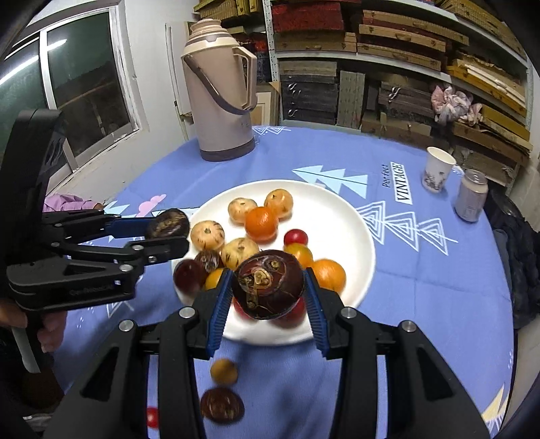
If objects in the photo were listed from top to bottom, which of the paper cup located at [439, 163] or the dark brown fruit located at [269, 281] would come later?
The dark brown fruit

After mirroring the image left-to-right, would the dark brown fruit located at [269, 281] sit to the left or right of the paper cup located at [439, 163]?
Right

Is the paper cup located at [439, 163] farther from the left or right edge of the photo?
Left

